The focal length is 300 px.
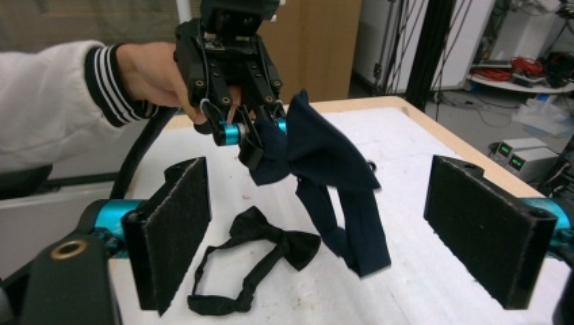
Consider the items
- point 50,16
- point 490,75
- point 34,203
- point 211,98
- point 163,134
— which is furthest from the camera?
point 490,75

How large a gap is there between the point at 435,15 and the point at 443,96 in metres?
1.466

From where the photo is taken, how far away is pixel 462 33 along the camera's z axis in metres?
2.112

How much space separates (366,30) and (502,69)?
1251mm

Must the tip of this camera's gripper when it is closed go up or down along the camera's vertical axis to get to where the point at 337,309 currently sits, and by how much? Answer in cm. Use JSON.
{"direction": "down", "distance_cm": 12.9}

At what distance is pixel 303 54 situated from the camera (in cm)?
191.2

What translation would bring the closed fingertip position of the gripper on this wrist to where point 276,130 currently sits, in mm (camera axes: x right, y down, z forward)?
(-16, -26, 75)

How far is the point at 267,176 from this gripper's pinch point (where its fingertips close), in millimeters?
80

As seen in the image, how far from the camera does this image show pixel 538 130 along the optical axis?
2.026 m

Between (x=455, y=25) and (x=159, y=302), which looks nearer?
(x=159, y=302)

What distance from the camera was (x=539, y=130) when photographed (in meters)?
2.028

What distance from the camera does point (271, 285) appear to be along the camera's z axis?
11.31 inches

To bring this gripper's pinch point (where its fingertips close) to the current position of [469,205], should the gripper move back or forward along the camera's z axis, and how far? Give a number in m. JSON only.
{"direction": "back", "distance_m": 0.031}

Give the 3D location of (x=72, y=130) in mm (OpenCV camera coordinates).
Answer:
(-219, -32, 297)

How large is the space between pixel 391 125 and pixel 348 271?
0.359 m

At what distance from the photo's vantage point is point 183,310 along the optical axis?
0.264 meters

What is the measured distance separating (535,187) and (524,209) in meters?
1.822

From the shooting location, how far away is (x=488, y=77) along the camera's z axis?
2486mm

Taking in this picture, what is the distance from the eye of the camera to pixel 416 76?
134.6 cm

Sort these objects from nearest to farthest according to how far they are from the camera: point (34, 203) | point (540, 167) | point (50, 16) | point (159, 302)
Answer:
point (159, 302) → point (34, 203) → point (540, 167) → point (50, 16)

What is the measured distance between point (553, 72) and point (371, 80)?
1.573 m

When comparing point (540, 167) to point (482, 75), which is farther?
point (482, 75)

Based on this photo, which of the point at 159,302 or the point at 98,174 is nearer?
the point at 159,302

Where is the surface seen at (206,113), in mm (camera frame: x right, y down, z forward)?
(-56, -34, 203)

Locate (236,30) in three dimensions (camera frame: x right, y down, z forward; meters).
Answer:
(-0.040, -0.104, 0.232)

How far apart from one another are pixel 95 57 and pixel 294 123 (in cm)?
25.6

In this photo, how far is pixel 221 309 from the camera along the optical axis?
0.843 feet
